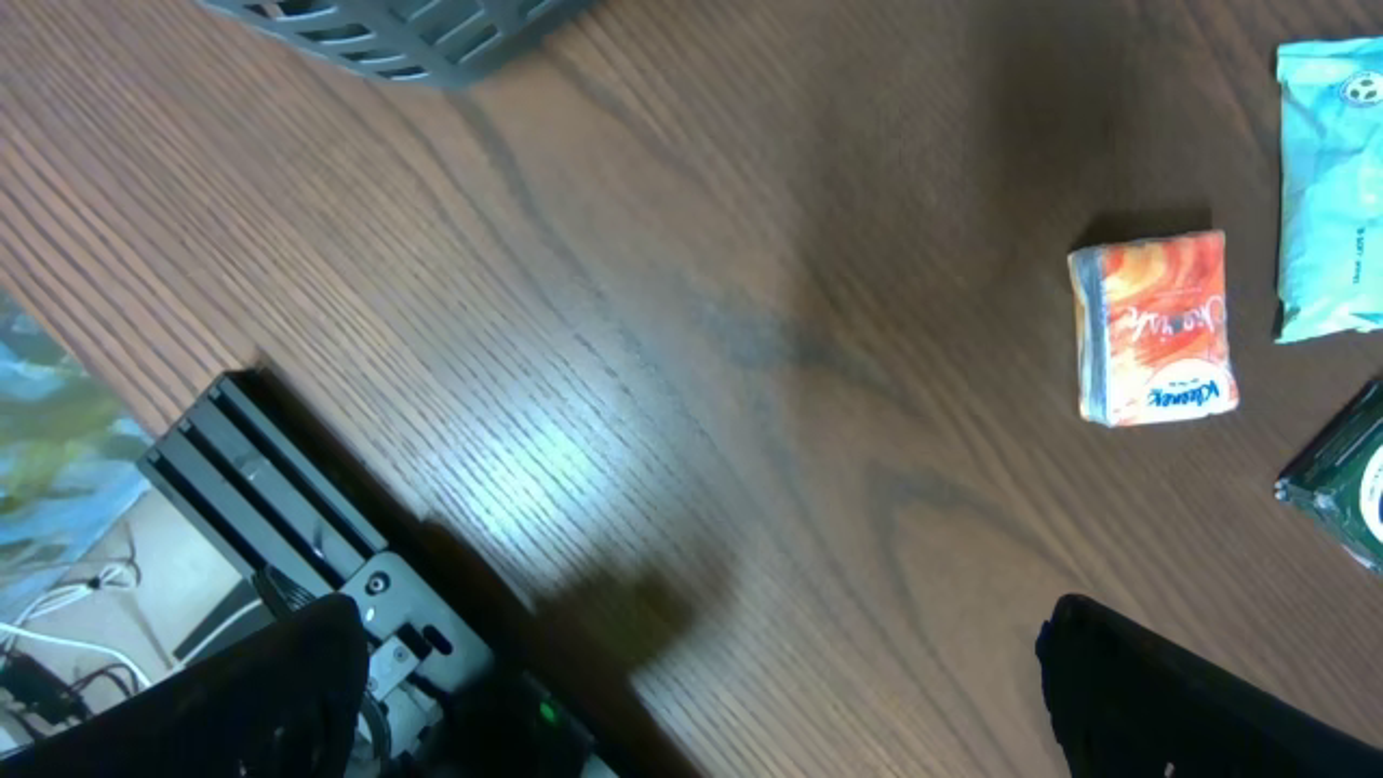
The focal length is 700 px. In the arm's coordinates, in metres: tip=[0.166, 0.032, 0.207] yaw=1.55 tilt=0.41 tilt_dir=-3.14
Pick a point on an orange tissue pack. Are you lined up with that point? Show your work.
Orange tissue pack: pixel (1150, 282)
Going straight down, the gripper lands at: (700, 441)
Offset right in the picture ~ 0.176 m
Offset up in the picture ~ 0.069 m
Picture right, in the arm's axes = (cos(yaw), sin(yaw)) = (cos(1.55), sin(1.55)) = (0.021, 1.000)
Picture up, in the arm's axes = (-sin(yaw), cos(yaw)) = (-1.000, 0.021)
Move = offset right * picture right + offset up * picture up = 0.176 * (0.021, 1.000) + 0.069 * (-1.000, 0.021) = (-0.065, 0.177) m
New position = tip + move = (0.166, 0.032) + (-0.065, 0.177) = (0.101, 0.209) m
Length of the move = sqrt((-0.065)**2 + 0.177**2) = 0.189 m
Lined up (within 0.02 m)? 0.189 >= 0.02, so no
